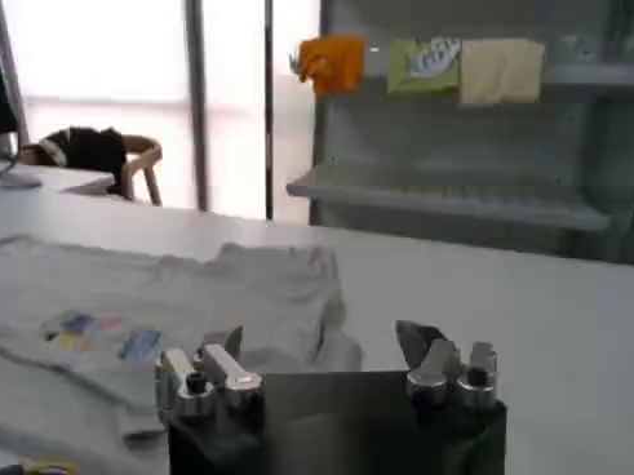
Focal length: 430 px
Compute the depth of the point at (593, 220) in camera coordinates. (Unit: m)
1.13 metres.
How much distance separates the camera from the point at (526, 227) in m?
1.51 metres.
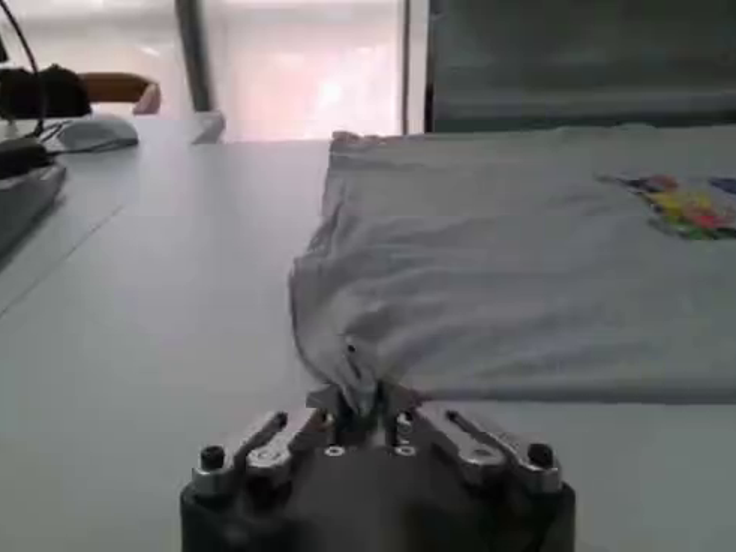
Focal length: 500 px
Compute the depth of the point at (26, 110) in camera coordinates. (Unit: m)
1.39 metres.
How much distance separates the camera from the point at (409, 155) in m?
0.55 metres.
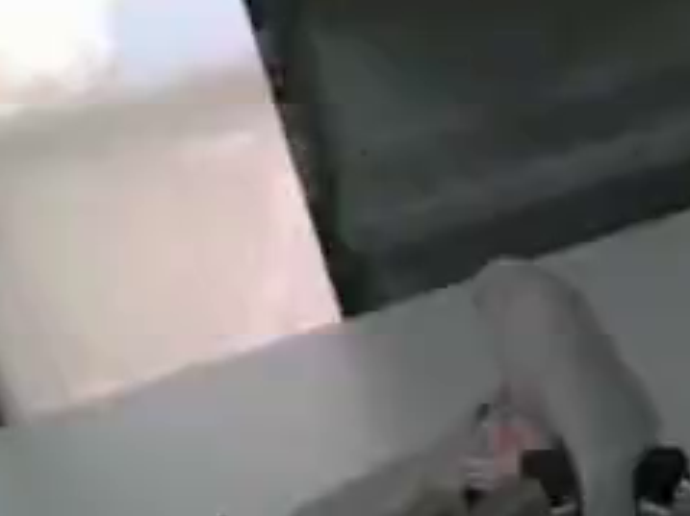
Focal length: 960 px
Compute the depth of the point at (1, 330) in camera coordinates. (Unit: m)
1.81 metres.
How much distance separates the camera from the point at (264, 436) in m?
0.49 metres.
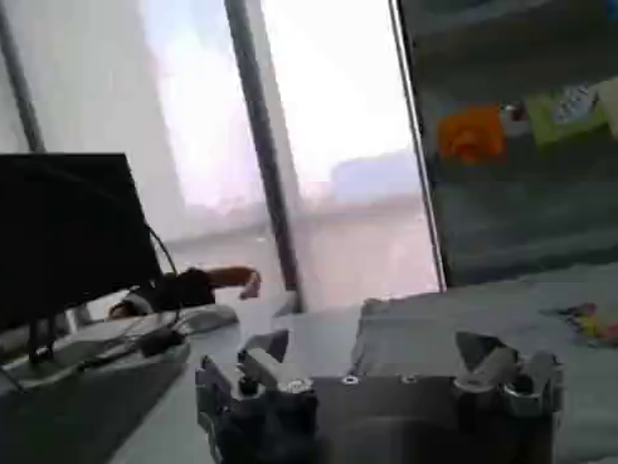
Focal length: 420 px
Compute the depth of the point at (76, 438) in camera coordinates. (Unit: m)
0.47 metres.
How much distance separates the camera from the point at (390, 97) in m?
1.77 metres.
